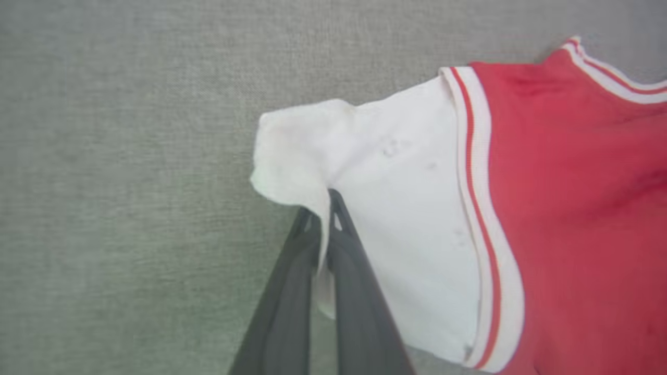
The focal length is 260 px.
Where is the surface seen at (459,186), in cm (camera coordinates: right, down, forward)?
(6.5, 0.3, 12.8)

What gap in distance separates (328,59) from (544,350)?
0.186m

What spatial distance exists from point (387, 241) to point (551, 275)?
9.3cm

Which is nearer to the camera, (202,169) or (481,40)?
(202,169)

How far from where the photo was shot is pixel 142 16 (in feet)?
0.391

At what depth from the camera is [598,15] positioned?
6.71 inches

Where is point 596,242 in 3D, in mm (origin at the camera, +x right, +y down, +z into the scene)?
(150, 36, 135)

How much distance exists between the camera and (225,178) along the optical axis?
0.372ft

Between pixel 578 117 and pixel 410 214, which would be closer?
pixel 410 214

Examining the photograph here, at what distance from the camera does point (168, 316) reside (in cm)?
10.4

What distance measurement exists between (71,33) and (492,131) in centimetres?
21.7

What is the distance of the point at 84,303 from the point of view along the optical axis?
0.100m

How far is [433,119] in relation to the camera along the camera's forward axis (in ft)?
0.431

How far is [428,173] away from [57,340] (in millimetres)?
179

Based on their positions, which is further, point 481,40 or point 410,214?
point 481,40

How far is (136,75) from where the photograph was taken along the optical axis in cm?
11.4

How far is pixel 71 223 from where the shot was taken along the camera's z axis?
10.2cm

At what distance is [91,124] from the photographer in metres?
0.108

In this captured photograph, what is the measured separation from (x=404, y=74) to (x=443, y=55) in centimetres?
2.8

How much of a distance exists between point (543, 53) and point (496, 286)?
0.476 ft

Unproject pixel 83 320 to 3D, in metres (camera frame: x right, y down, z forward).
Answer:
(-0.102, 0.059, 0.099)
